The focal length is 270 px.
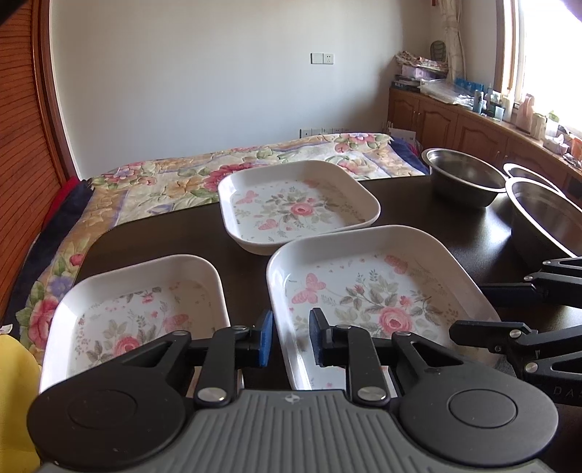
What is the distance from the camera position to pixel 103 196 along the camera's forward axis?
79.1cm

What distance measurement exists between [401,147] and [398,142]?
0.161ft

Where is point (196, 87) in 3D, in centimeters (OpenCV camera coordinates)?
(-65.2, -110.9, 146.7)

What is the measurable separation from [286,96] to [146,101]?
38.51 inches

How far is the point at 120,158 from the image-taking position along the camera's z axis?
1585 millimetres

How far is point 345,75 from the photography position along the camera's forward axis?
1665 mm

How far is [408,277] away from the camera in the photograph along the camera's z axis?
0.200 meters

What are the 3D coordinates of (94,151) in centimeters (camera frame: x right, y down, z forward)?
(-145.5, -74.6, 147.1)

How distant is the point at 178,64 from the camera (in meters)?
1.323

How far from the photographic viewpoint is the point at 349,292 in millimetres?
190

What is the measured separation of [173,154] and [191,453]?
6.638 feet

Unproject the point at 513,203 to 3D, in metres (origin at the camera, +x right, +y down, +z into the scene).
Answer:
(0.215, -0.050, 0.199)

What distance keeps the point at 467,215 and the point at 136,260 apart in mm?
368

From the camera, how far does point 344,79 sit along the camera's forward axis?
1686 millimetres

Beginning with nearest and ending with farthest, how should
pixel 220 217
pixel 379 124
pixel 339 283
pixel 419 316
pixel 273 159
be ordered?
pixel 419 316 < pixel 339 283 < pixel 220 217 < pixel 273 159 < pixel 379 124

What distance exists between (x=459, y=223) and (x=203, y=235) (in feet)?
0.905

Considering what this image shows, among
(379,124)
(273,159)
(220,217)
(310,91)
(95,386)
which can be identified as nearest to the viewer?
(95,386)

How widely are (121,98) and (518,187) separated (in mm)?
2046

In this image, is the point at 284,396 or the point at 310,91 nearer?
the point at 284,396

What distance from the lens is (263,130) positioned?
5.920ft

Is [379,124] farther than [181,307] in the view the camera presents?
Yes

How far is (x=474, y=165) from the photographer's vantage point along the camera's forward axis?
0.321 meters

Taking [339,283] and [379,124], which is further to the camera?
[379,124]
